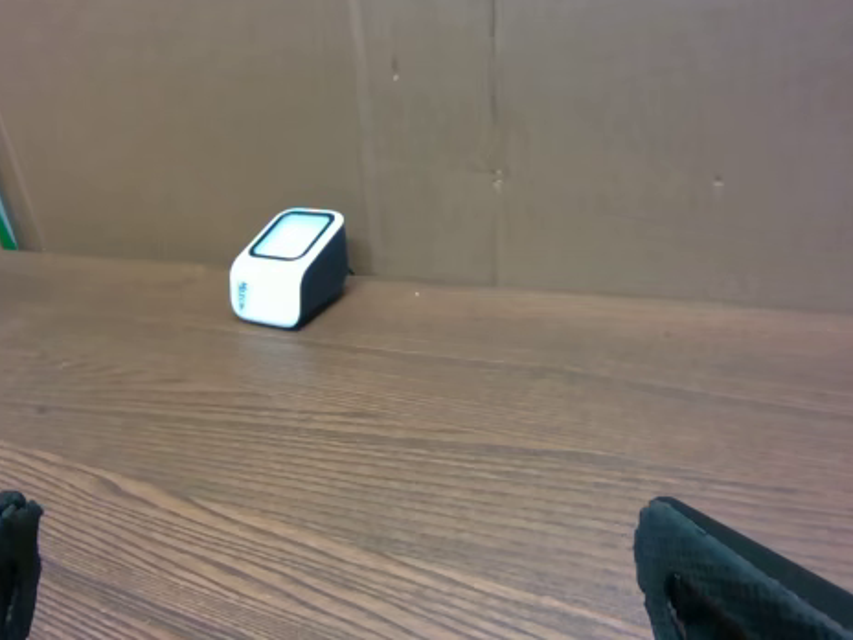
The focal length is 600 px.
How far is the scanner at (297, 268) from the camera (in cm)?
63.1
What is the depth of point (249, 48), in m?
0.666
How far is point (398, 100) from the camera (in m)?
0.613
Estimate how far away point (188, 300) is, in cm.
70.0
